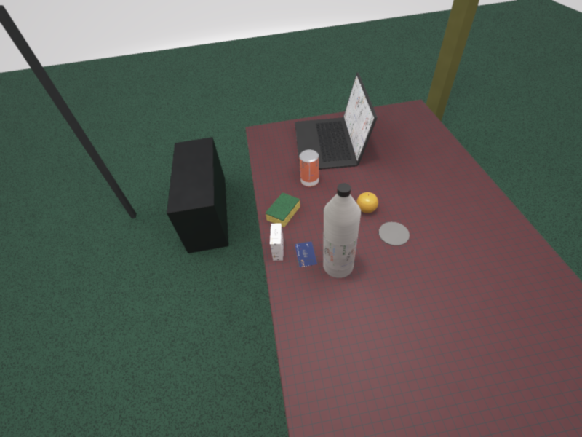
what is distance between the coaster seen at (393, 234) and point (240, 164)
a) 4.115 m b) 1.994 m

b) 1.994 m

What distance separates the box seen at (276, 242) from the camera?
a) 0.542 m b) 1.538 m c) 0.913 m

c) 0.913 m

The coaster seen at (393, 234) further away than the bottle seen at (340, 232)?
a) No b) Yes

b) Yes

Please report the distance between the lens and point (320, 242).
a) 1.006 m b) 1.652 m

a) 1.006 m

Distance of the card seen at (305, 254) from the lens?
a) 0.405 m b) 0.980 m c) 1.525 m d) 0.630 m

b) 0.980 m

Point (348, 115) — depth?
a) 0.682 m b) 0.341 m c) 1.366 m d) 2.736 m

c) 1.366 m

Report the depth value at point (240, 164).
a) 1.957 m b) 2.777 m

b) 2.777 m

